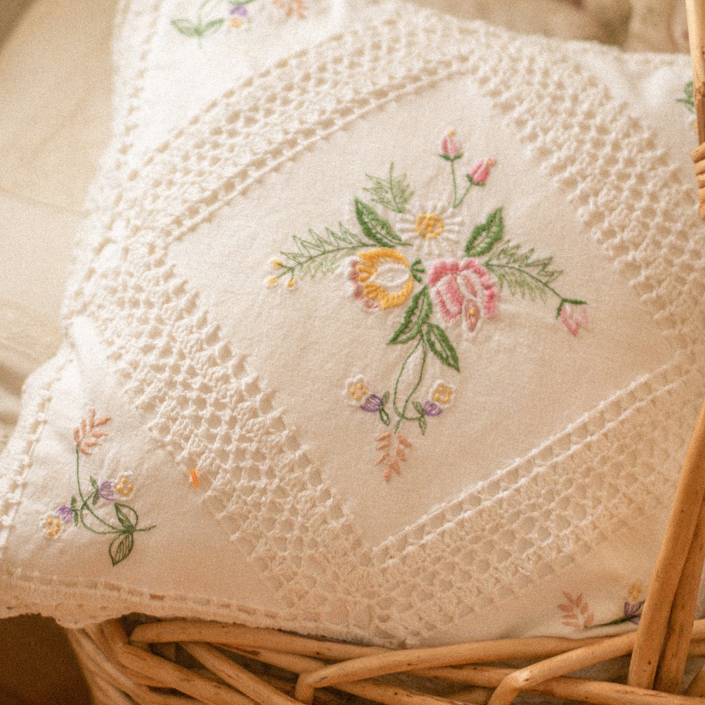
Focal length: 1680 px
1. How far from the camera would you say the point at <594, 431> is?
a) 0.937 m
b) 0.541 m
a)
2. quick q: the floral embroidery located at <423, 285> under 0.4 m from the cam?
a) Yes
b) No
b)
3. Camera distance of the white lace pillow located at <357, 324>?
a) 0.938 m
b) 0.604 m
a)
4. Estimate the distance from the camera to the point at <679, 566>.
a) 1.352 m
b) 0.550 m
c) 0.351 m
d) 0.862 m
d)
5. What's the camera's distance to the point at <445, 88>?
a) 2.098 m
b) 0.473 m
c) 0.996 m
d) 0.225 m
c)
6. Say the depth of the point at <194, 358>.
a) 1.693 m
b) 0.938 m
b)
